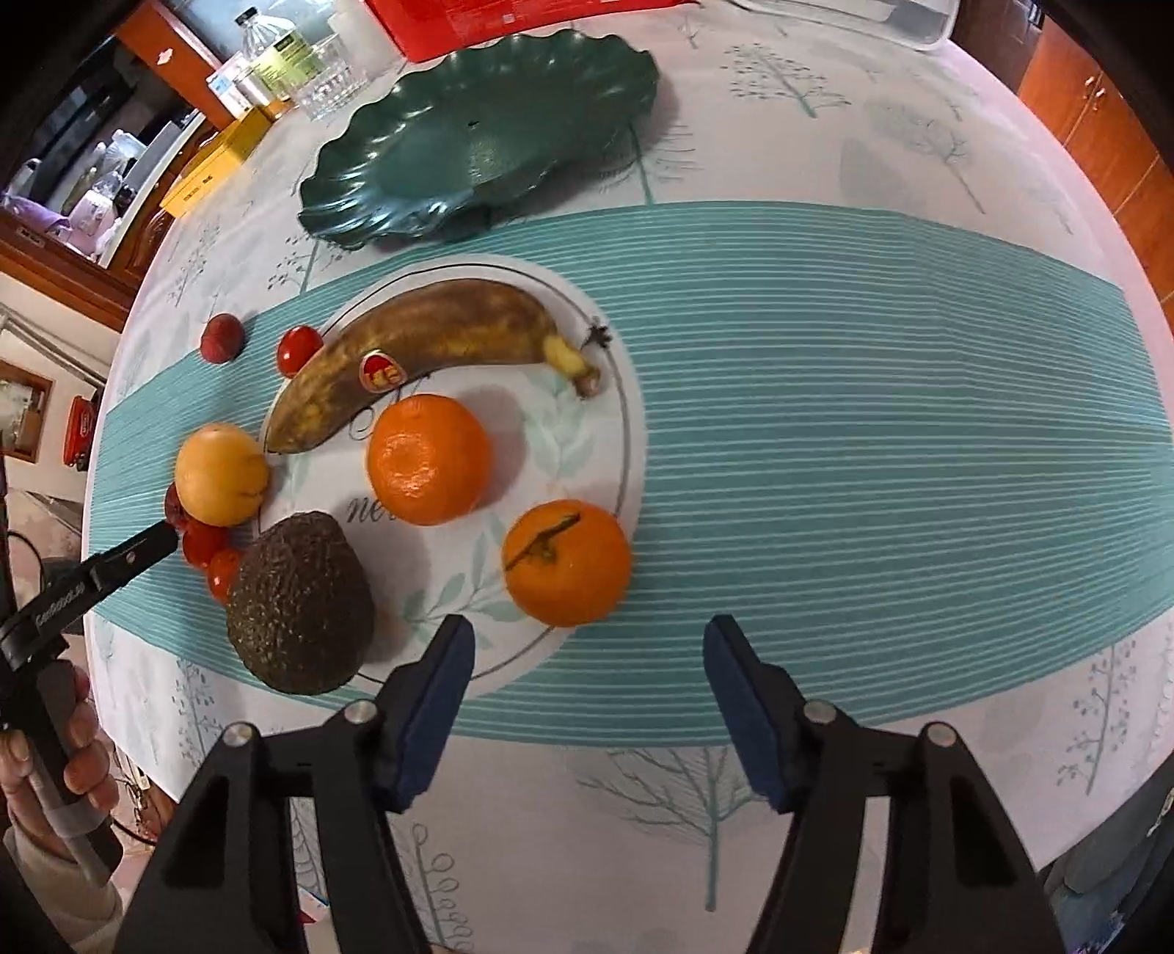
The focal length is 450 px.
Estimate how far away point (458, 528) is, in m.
0.167
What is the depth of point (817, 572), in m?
0.141
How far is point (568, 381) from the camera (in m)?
0.168
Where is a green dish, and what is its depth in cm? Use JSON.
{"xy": [470, 130], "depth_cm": 20.1}
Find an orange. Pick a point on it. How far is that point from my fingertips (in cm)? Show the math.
Where the fingertips would meet: pixel (592, 628), depth ≈ 12.9 cm
Orange: pixel (430, 455), depth ≈ 13.7 cm
Forward = object depth - fingertip depth = 13.7 - 12.9 = 0.8 cm
Right of the fingertips ≈ -5.2 cm
Down from the fingertips ≈ -5.2 cm
Total distance = sqrt(forward^2 + right^2 + down^2) = sqrt(0.8^2 + (-5.2)^2 + (-5.2)^2) = 7.4 cm
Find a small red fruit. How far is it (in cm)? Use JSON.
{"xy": [299, 343], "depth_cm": 17.7}
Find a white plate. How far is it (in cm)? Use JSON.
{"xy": [556, 445], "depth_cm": 16.4}
